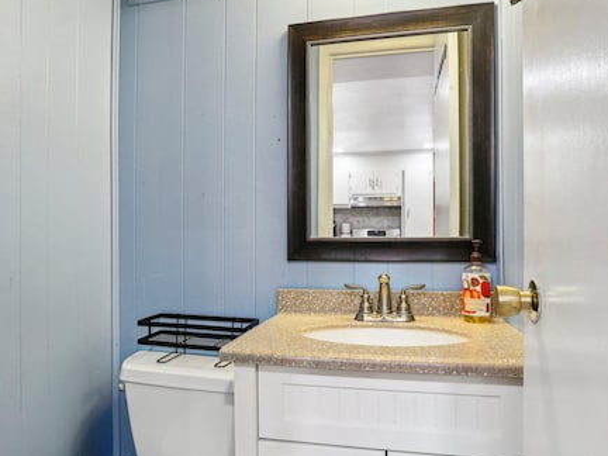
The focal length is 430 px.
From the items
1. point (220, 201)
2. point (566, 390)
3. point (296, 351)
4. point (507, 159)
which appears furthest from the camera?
point (220, 201)

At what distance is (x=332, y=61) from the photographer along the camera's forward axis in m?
1.39

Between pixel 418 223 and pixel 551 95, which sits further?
pixel 418 223

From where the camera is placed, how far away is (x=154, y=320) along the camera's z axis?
146 centimetres

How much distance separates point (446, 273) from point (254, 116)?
797 mm

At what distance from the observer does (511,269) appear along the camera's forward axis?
1.17 meters

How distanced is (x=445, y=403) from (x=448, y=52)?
1007mm

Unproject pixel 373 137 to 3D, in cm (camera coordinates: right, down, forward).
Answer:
(21, -28, 134)

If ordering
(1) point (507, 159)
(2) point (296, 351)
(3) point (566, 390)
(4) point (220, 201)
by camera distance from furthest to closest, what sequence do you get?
1. (4) point (220, 201)
2. (1) point (507, 159)
3. (2) point (296, 351)
4. (3) point (566, 390)

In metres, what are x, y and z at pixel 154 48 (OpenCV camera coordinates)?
(-0.53, -0.63, 1.53)

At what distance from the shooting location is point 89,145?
1.40m

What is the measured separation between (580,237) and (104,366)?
4.82 ft

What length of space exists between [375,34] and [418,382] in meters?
1.03

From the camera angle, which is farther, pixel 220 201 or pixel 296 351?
pixel 220 201

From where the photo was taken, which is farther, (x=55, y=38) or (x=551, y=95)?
(x=55, y=38)

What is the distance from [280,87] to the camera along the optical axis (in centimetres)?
142

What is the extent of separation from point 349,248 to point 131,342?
845mm

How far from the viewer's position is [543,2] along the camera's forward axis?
589 millimetres

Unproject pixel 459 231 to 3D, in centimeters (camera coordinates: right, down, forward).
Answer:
(46, 1, 130)

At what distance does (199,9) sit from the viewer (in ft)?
4.92

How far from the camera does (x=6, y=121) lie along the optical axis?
110 centimetres

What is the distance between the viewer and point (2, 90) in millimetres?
1084

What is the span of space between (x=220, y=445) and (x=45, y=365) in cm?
56
